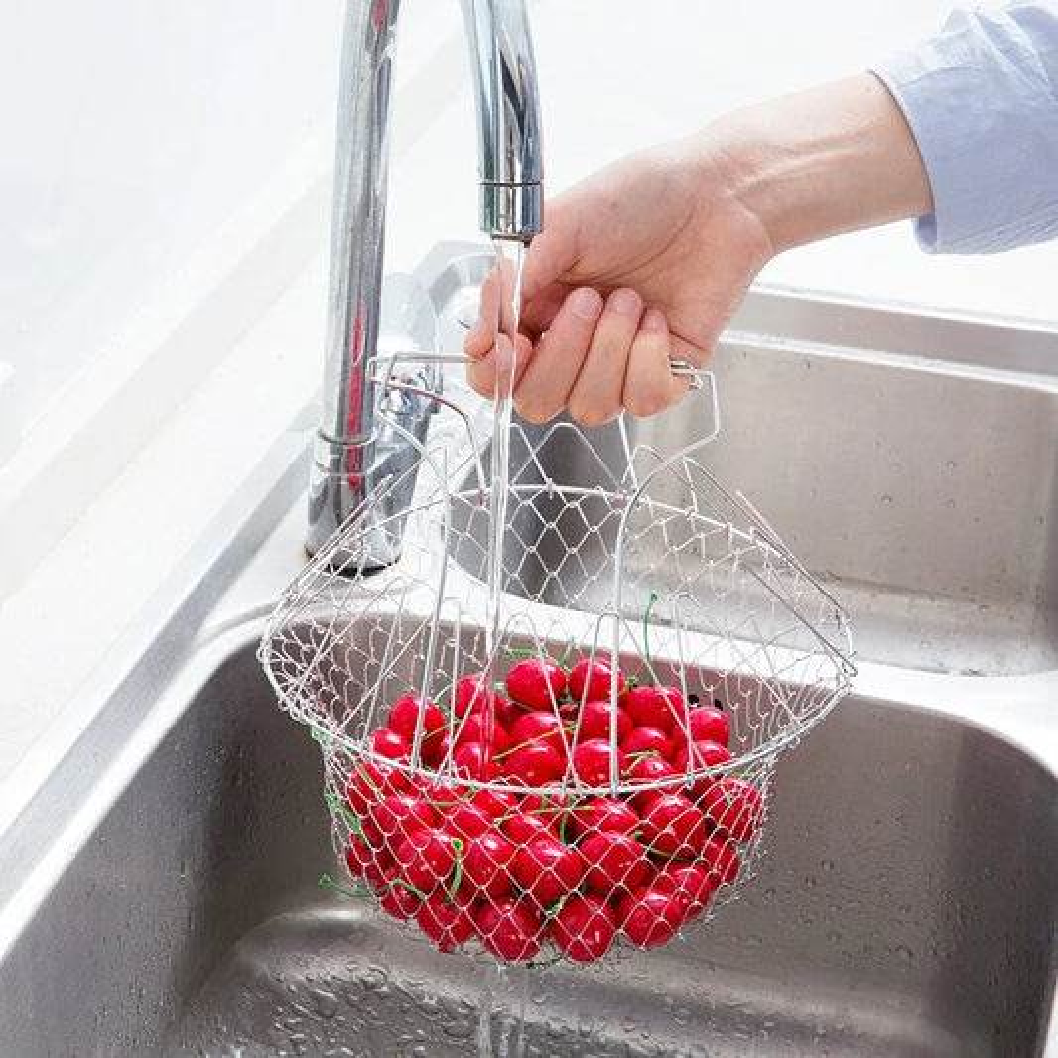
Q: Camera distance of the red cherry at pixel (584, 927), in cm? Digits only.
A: 104.2
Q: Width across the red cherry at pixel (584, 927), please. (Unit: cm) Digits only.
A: 2.5
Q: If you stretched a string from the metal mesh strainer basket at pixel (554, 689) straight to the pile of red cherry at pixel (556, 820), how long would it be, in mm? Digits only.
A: 90
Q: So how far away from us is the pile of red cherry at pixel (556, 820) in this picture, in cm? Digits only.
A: 105.8
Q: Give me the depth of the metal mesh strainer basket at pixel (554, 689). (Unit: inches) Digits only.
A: 44.7
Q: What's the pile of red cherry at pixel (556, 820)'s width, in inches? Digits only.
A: 6.2
